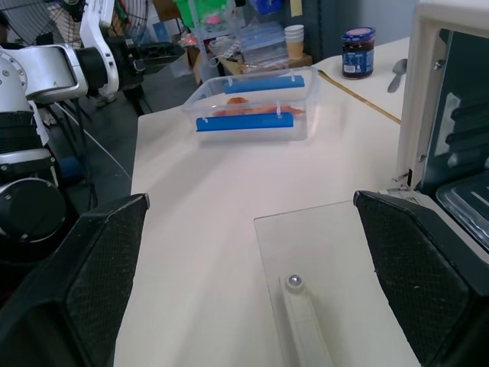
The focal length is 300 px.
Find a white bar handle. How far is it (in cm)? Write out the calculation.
Pixel: (306, 325)
Endpoints: (291, 327), (317, 318)
Size in pixels = √((317 − 291)² + (327 − 318)²) = 28 px
Actual size ≈ 1.9 cm
Distance = focal length × actual size ÷ size in pixels = 300 × 1.9 ÷ 28 = 20.4 cm
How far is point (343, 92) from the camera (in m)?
0.533
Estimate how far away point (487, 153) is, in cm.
24.7
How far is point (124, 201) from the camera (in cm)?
8.6
